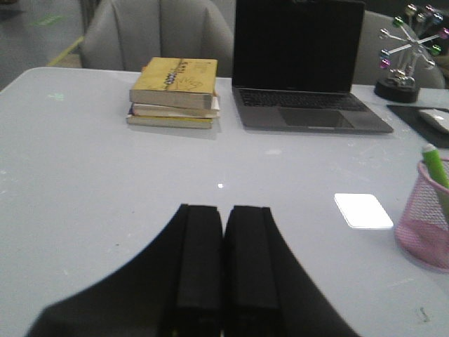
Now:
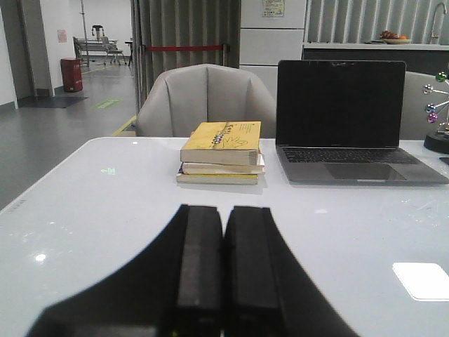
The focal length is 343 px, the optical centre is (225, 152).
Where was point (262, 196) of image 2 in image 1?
[216, 141]
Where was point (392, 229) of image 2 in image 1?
[335, 177]
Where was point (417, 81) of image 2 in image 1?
[374, 22]
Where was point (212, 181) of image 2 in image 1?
[165, 124]
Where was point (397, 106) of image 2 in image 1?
[353, 51]
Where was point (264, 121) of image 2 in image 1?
[220, 57]
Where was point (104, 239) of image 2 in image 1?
[48, 186]
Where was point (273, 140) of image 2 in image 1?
[229, 79]
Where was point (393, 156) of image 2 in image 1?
[344, 102]
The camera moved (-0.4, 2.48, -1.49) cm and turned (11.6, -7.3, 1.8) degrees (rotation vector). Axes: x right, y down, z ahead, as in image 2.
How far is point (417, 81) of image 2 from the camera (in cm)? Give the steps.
Same point in image 1: (374, 22)
Lens distortion: small
Without the rotation = (374, 22) rotated by (-11.6, 7.3, -1.8) degrees = (416, 86)
Shift in y = 86 - 81 = 5 px, too small to triangulate
Depth: about 107.6 cm
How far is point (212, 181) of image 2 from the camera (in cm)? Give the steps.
Same point in image 1: (165, 124)
Lens distortion: small
Without the rotation = (165, 124) rotated by (-11.6, 7.3, -1.8) degrees = (210, 195)
Shift in y = 195 - 181 = 14 px
Pixels from centre = 195 - 152 = 43 px
Depth = (focal length * move down - pixels from centre * move ahead) / shift = (343 * 2.48 - 43 * (-1.49)) / 14 = (850.64 - (-64.07)) / 14 = 914.71 / 14 = 65.3 cm
